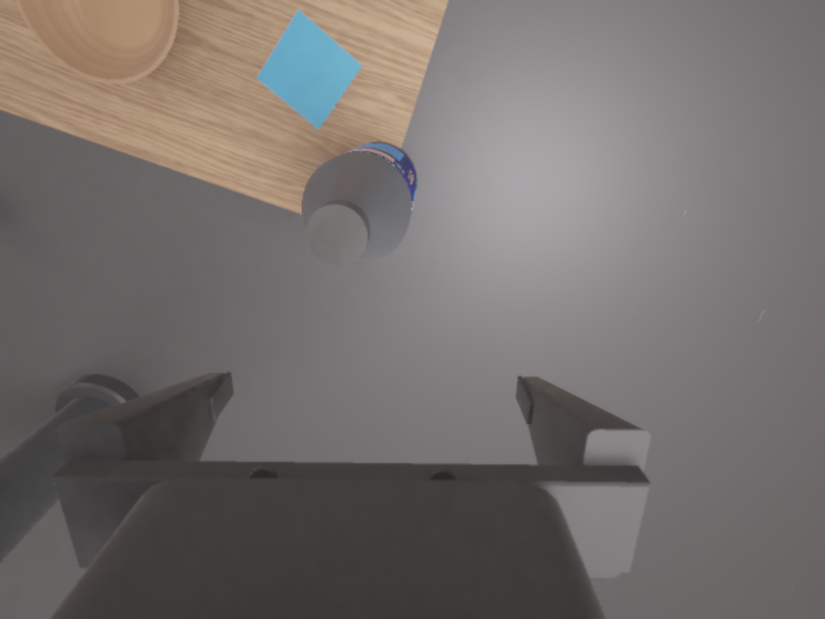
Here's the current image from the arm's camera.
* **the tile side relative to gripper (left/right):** Left.
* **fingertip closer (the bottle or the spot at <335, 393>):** The bottle.
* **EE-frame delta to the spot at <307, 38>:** Left 0.070 meters / up 0.147 meters / forward 0.292 meters.
